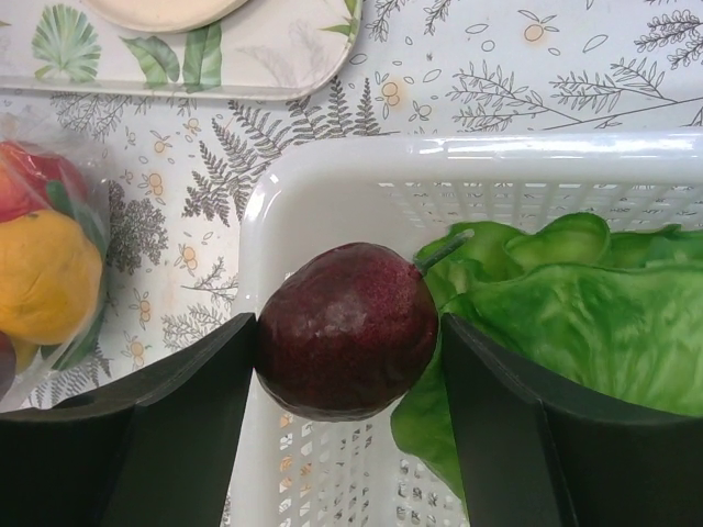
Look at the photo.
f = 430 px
Looking through the camera, which side of the red apple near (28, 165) does the dark purple fruit near (347, 328) not sit on, right or left?
Answer:
left
To nudge the red apple with the gripper, which way should the gripper head, right or left, from the camera's view?
Answer:
left
For which would a laser rangefinder at the camera measure a longer light flight time: the red apple or the dark purple fruit near (347, 328)?
Answer:
the red apple
